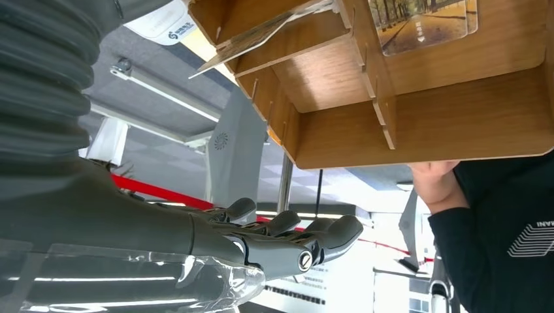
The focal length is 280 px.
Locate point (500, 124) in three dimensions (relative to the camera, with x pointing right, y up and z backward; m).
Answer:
(0.154, 0.024, -0.192)

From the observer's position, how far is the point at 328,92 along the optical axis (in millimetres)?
265

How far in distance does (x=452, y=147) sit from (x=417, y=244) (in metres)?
3.465

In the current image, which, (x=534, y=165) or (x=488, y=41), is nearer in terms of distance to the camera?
(x=488, y=41)

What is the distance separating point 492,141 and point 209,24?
21.7 centimetres

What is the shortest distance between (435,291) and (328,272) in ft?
13.000

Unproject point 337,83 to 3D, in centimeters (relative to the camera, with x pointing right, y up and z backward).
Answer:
(5.5, 6.9, -25.3)

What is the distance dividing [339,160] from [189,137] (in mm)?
2931

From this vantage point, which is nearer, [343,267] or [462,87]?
[462,87]

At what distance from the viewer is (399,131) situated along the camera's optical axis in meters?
0.231

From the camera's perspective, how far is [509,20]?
0.577 feet

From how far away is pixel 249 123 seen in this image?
1446mm

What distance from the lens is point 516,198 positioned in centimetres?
60.7

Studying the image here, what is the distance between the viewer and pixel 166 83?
1962mm

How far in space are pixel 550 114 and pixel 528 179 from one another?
1.852 ft

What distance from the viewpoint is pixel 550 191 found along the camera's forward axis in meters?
0.572

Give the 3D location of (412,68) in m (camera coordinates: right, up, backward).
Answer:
(0.107, 0.072, -0.219)

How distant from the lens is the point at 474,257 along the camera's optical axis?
2.081ft

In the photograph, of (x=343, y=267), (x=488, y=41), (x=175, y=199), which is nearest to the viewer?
(x=488, y=41)

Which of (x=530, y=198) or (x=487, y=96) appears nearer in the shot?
(x=487, y=96)

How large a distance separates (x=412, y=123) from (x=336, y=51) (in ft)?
0.279

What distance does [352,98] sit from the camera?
0.858 feet

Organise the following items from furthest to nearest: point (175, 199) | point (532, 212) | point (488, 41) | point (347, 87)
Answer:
point (175, 199) → point (532, 212) → point (347, 87) → point (488, 41)
